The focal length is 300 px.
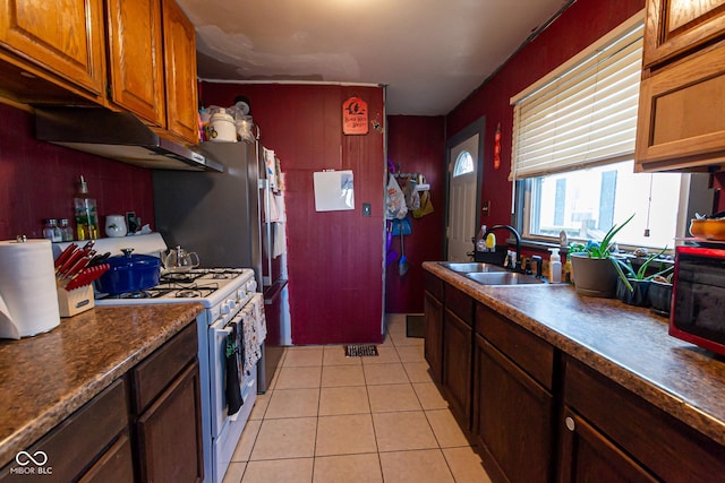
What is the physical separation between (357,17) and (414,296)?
2.84 meters

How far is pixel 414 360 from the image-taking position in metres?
2.60

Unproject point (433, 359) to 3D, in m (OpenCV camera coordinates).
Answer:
(0.50, 0.83, 2.14)

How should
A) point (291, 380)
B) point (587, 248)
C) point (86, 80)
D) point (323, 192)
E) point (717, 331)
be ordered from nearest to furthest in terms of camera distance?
point (717, 331) < point (86, 80) < point (587, 248) < point (291, 380) < point (323, 192)

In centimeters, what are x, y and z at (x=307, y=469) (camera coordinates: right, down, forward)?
(-27, 113, 149)

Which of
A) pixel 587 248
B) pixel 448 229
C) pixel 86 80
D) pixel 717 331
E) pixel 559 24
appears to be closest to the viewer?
pixel 717 331

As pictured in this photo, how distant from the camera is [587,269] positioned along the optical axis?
1.30 meters

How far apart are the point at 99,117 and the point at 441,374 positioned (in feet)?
7.23

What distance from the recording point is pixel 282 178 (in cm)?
268

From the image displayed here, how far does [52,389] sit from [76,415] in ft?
0.24

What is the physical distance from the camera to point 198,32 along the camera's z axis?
1.93 metres

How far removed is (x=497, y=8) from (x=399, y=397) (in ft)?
8.00

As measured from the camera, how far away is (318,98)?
2643 mm

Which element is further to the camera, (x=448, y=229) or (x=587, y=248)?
(x=448, y=229)

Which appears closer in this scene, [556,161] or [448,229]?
[556,161]

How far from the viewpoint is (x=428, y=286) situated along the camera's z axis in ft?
7.21

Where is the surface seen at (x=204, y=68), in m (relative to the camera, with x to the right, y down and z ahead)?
(-1.24, -1.36, 2.39)

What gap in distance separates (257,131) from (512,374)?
7.88ft

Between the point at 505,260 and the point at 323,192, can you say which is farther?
the point at 323,192

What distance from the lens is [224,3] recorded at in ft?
5.47

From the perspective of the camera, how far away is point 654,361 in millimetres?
739

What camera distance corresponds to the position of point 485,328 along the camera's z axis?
140 centimetres

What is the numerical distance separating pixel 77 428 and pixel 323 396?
162cm
